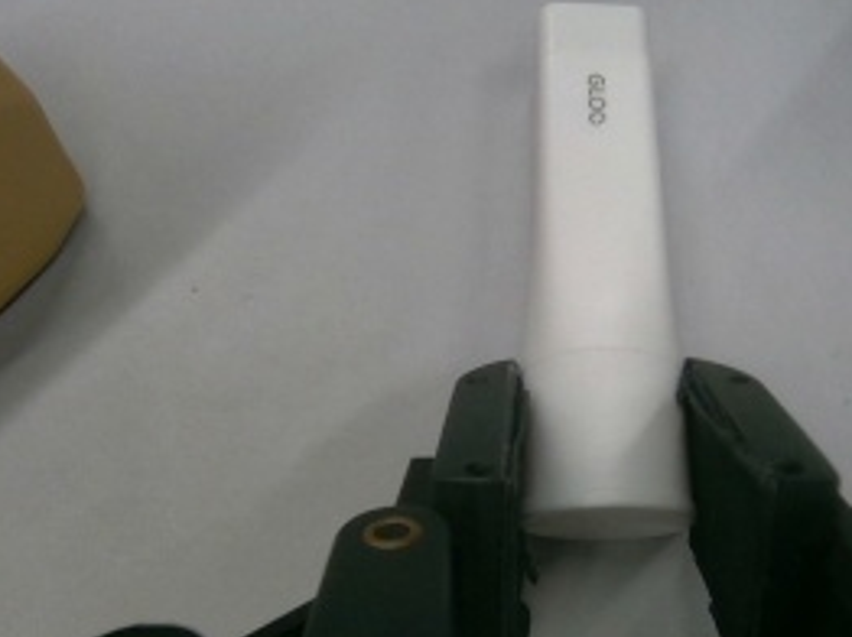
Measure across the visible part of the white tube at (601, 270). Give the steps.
Actual size ≈ 1.8 cm
Opposite edges: (534, 273), (667, 268)
Size in the image = √((667 − 534)² + (273 − 268)²) = 133 px
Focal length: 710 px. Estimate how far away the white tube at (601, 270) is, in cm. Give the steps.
Depth = focal length × actual size / size in the image = 710 × 1.8 / 133 = 9.6 cm
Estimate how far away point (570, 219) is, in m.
0.093
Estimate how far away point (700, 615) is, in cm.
10.5
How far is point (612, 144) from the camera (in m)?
0.099
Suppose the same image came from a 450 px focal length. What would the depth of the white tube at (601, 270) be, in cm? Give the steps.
Depth = focal length × actual size / size in the image = 450 × 1.8 / 133 = 6.1 cm
